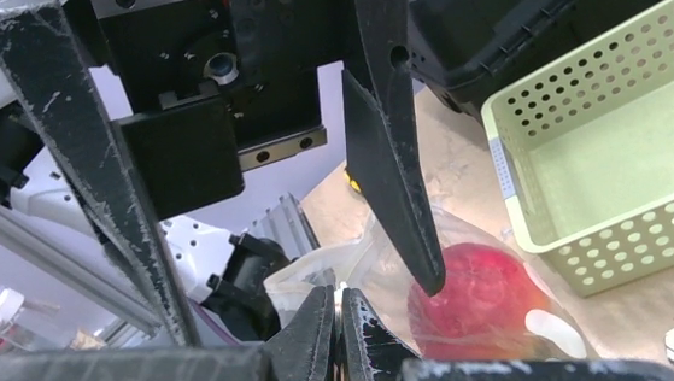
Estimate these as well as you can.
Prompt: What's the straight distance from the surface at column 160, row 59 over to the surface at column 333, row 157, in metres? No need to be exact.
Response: Approximately 0.66 m.

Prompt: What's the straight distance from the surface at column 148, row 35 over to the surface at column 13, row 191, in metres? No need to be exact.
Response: Approximately 0.36 m.

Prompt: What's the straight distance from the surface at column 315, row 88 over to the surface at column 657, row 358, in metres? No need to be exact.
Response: Approximately 0.31 m.

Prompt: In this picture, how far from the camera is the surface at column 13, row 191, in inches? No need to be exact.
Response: I'd estimate 18 in.

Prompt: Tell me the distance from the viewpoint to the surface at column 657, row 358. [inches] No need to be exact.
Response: 14 in or so.

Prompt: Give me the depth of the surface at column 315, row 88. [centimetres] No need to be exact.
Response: Close to 22 cm.

